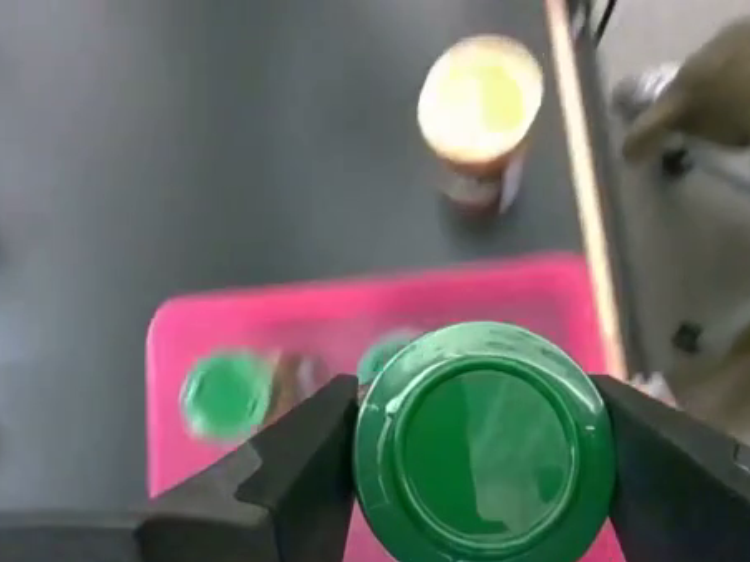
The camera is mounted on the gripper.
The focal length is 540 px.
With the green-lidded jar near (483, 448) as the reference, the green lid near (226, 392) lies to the left in the picture.
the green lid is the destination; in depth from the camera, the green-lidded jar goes farther
